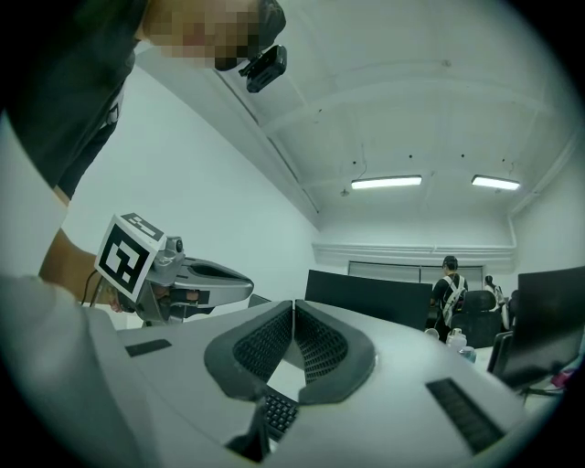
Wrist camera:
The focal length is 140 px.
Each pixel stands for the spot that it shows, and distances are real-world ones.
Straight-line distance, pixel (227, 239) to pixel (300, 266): 175 cm.
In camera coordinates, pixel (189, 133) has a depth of 104 cm.
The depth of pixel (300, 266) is 285 cm.
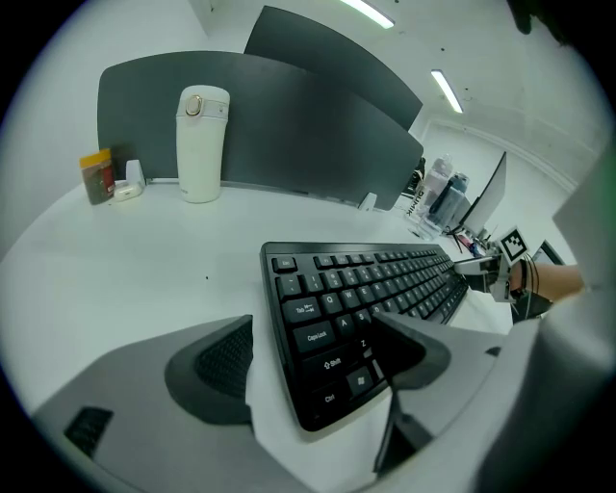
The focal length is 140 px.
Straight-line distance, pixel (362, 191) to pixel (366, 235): 15 cm.
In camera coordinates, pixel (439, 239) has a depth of 49 cm.
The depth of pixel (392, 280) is 14 cm.
